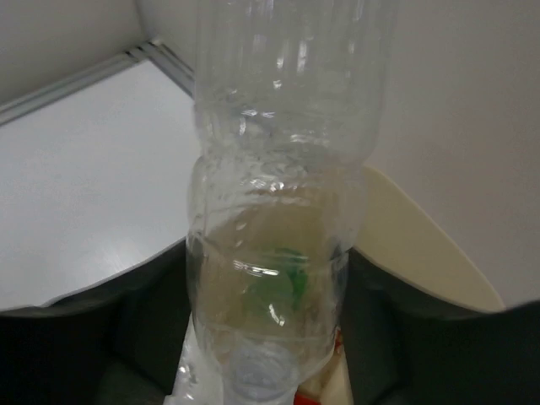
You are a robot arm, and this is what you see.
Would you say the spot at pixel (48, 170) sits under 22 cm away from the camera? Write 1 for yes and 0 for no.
0
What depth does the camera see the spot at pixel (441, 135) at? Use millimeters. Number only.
378
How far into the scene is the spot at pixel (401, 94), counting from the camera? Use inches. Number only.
15.2
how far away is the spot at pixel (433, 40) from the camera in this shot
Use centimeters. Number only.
32.3
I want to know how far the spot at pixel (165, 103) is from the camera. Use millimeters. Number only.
655
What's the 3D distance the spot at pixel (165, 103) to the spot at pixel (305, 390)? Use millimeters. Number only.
558
